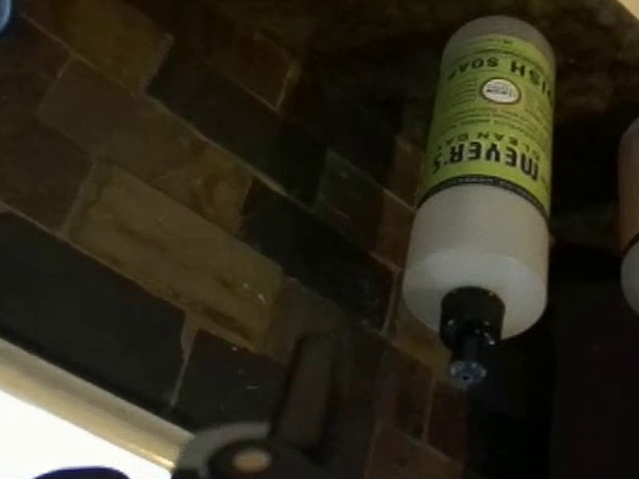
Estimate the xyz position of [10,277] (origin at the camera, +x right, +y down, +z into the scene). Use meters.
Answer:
(-0.116, 0.015, 0.369)

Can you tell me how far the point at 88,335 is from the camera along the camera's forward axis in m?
0.376

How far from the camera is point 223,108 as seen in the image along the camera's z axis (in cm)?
48.6

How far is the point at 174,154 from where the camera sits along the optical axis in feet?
1.477

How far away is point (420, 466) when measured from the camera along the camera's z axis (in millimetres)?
452

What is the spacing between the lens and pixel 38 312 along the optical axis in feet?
1.210

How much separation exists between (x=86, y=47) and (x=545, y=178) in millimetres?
221

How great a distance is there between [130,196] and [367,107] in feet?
0.604

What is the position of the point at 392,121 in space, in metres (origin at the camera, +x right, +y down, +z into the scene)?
(0.044, -0.070, 0.558)

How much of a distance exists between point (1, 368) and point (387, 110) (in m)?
0.294

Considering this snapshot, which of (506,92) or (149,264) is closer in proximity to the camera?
(149,264)

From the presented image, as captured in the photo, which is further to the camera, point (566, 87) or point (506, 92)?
point (566, 87)

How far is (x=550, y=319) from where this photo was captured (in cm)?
50.5

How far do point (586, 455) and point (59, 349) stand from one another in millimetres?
256

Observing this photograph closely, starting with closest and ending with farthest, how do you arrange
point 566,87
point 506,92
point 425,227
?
point 425,227 → point 506,92 → point 566,87

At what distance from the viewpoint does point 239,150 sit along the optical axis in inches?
18.83

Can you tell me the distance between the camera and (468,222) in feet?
1.277

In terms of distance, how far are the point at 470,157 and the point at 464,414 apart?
15.0cm

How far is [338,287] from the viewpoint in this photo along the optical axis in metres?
0.475

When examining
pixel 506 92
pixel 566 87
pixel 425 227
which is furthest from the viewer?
pixel 566 87

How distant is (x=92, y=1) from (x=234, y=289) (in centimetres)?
15.7

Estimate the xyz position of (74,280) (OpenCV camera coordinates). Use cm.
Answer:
(-9.6, 1.7, 38.4)
